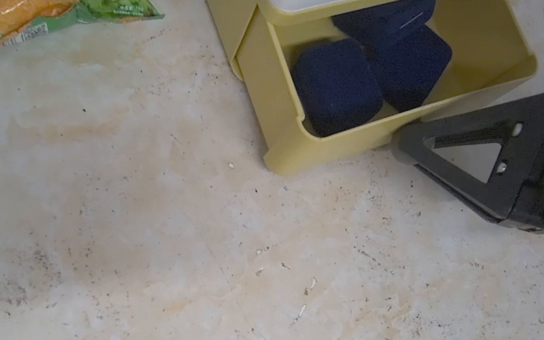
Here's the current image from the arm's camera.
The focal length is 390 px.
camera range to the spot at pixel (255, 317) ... 27 cm.
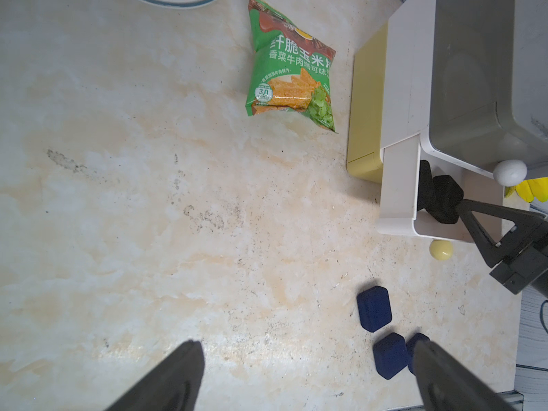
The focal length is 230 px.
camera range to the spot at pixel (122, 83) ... 27 cm.
